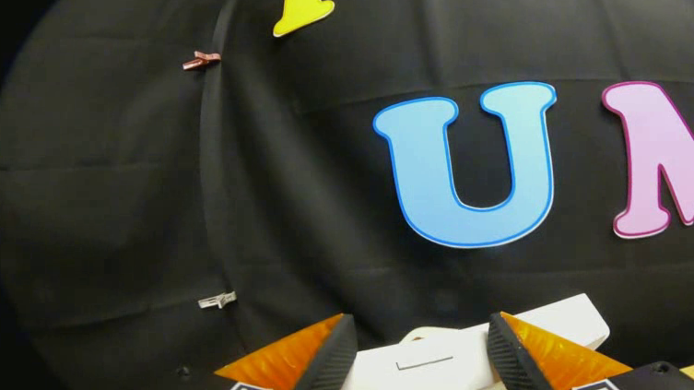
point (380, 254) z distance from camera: 21.6in
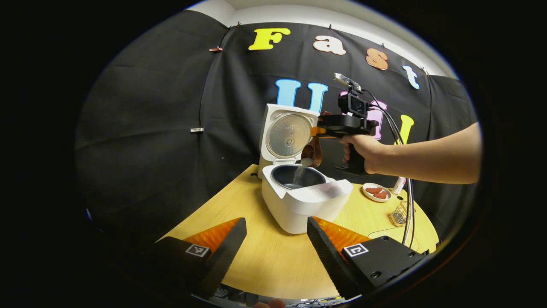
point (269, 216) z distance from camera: 17.5in
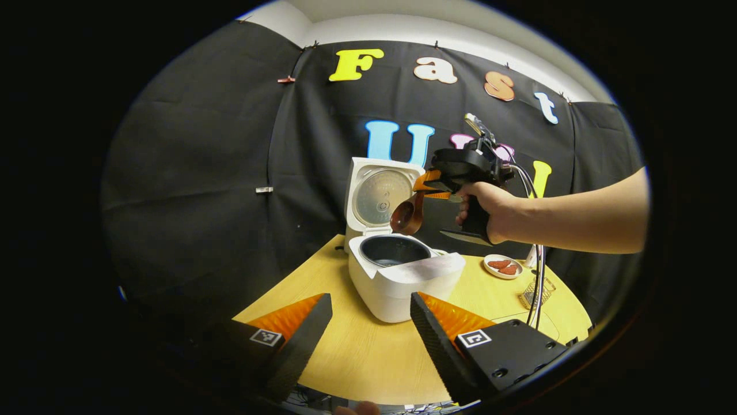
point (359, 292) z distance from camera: 17.7in
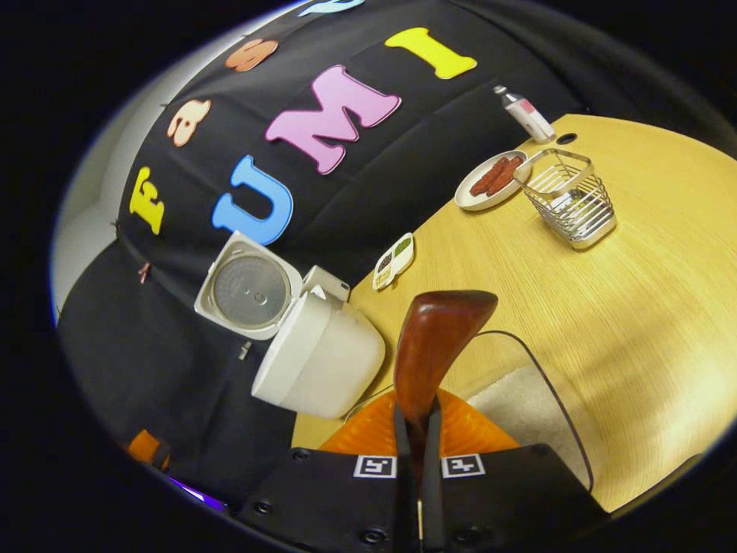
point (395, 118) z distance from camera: 22.7in
